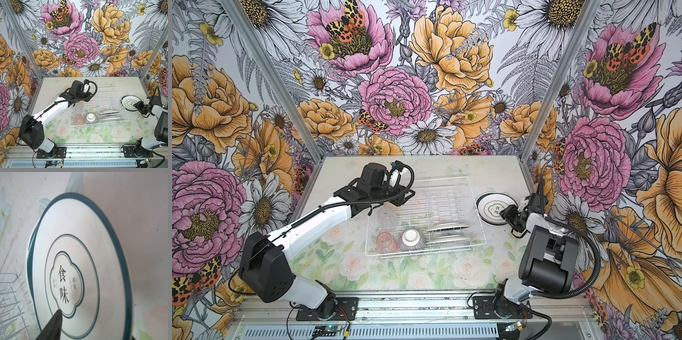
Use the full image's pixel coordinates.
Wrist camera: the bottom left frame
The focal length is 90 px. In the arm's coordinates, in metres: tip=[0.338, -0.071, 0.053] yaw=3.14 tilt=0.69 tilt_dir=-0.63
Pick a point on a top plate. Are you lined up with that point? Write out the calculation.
Top plate: pixel (76, 259)
Where the gripper would land, going straight down: (100, 297)
Gap right in the image ≈ -0.023 m
Gap up in the image ≈ 0.050 m
Image right, in the arm's axes = (cos(yaw), sin(yaw)) = (cos(3.14), sin(3.14)) = (-1.000, 0.002)
Image up, in the arm's axes = (-sin(yaw), cos(yaw)) = (-0.002, -1.000)
Move = gap right * image right + gap up * image up = -0.023 * (-1.000, 0.002) + 0.050 * (-0.002, -1.000) = (0.023, -0.050) m
Target = tip + move = (0.338, -0.071) + (0.023, -0.050) = (0.361, -0.121) m
Distance to move = sqrt(0.023^2 + (-0.050)^2) = 0.055 m
Lined up (within 0.02 m)? 0.055 >= 0.02, so no
